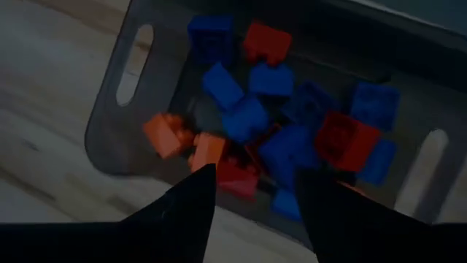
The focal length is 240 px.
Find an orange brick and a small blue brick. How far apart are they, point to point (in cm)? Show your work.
Orange brick: pixel (171, 138), depth ≈ 18.3 cm
Small blue brick: pixel (271, 79), depth ≈ 17.3 cm
Gap in the image plane ≈ 8.7 cm
Depth gap = 18.3 - 17.3 = 1.0 cm
Straight-line distance = √(gap in the image plane² + depth gap²) = √(8.7² + 1.0²) = 8.8 cm
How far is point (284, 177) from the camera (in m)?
0.170
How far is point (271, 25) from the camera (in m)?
0.192
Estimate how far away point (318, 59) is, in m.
0.194
